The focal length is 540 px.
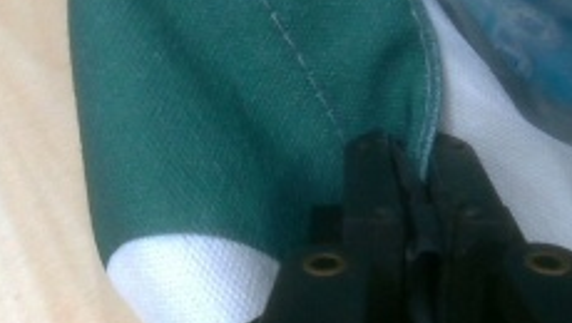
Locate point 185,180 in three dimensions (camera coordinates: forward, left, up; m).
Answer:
(0.110, 0.019, -0.004)

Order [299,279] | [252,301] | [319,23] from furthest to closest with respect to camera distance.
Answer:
[319,23] > [252,301] > [299,279]

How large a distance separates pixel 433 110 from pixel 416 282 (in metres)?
0.06

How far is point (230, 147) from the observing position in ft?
0.39

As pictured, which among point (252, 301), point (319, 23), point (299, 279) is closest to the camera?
point (299, 279)

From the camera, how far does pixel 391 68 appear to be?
144 millimetres

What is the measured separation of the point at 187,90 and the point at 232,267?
41 millimetres

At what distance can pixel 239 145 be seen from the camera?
4.76 inches

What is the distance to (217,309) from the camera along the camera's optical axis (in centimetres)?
10.1

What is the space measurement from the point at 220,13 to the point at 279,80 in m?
0.02

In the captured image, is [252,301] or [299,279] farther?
[252,301]

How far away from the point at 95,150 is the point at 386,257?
7.5cm

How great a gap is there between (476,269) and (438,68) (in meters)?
0.07

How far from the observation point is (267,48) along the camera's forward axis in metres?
0.14

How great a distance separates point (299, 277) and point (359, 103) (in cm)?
8.2

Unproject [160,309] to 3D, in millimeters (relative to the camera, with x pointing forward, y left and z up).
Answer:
(108, 24, -28)

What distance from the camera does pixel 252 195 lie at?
115mm

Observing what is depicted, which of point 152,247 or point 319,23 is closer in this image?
point 152,247

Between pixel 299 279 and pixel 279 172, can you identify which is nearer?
pixel 299 279

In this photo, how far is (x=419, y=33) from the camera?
5.63 inches

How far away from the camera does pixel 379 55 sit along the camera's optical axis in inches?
5.74

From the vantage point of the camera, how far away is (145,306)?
113 mm

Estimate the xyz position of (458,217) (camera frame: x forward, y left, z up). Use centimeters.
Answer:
(8.1, -2.7, -0.9)
